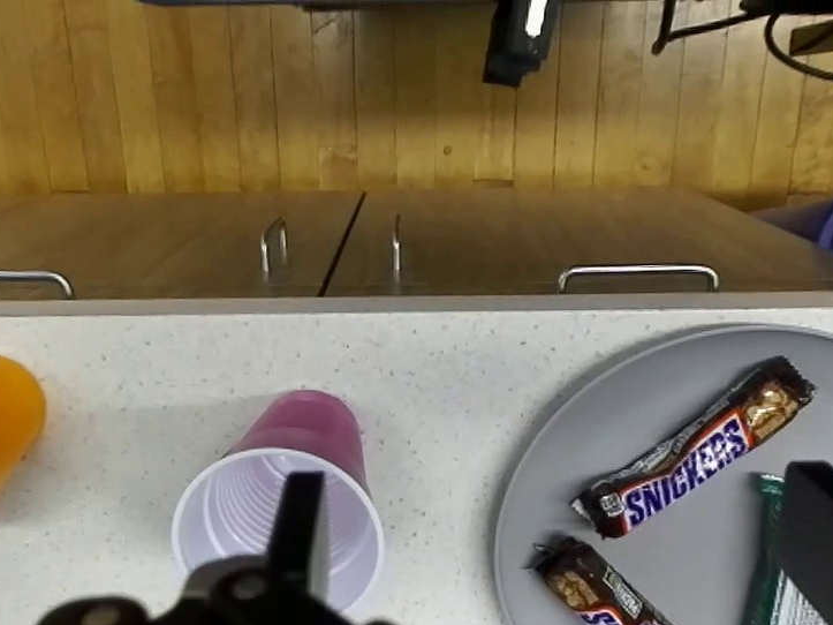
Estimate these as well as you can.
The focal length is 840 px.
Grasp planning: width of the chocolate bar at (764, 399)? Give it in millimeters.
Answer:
Roughly 29mm.
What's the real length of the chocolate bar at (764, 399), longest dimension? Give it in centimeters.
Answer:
Approximately 13.2cm.
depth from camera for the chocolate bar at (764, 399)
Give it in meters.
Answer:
Maybe 0.432m.
